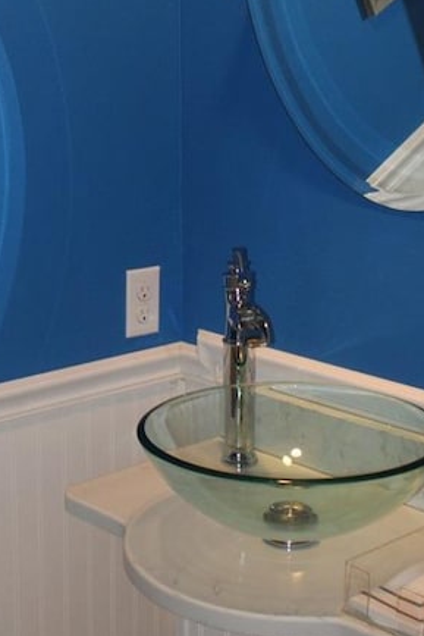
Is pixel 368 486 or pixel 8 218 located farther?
pixel 8 218

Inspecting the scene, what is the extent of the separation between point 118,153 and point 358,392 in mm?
547

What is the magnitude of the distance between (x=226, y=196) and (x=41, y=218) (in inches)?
12.7

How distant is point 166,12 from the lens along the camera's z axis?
6.67ft

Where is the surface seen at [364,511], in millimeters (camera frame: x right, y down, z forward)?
(190, 240, 1594)

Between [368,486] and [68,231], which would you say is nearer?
[368,486]

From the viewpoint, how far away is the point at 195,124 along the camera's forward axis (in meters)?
2.07

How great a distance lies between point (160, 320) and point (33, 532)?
41 centimetres

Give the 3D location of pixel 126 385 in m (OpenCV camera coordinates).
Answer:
(-0.14, 0.11, 2.10)

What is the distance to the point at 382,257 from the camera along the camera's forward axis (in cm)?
183

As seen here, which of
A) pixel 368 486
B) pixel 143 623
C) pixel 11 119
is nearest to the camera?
pixel 368 486

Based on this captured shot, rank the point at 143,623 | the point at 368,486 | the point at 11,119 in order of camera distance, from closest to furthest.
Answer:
the point at 368,486 → the point at 11,119 → the point at 143,623

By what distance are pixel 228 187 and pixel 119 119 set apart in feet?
0.69

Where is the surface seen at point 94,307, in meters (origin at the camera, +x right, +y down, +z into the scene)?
(-0.19, -0.02, 2.03)

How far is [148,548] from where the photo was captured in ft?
5.61

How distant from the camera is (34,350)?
77.1 inches

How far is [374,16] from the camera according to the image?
1739mm

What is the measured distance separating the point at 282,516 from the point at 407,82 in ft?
2.01

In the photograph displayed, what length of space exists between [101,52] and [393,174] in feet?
1.71

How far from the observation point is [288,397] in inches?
76.6

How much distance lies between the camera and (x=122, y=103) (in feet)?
6.56

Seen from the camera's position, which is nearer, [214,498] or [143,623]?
[214,498]

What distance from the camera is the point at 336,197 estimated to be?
1876mm
